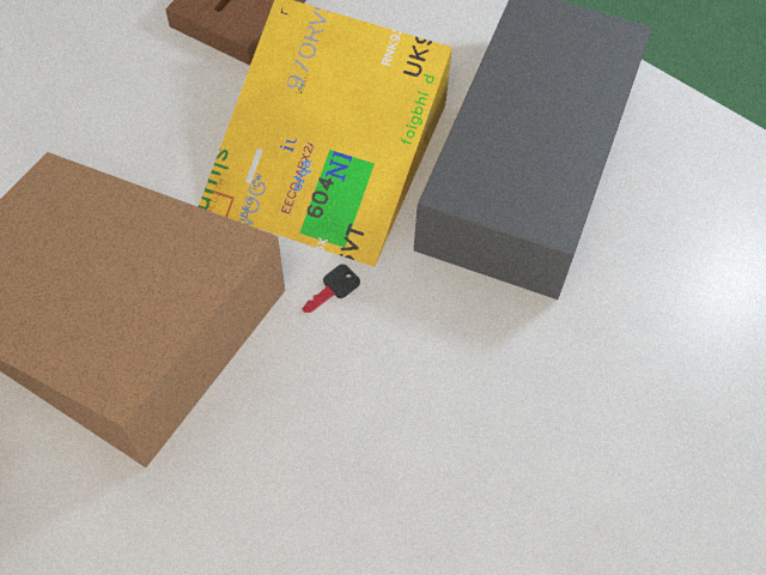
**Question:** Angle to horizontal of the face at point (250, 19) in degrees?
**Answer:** ~0 deg

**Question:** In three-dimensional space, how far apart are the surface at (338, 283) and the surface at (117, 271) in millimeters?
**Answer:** ~132 mm

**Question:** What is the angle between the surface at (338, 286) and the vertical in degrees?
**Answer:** ~88 deg

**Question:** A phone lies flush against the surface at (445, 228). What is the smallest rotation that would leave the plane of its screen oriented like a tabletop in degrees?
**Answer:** ~90 deg

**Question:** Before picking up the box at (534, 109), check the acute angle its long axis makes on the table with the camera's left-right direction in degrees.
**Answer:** ~69 deg

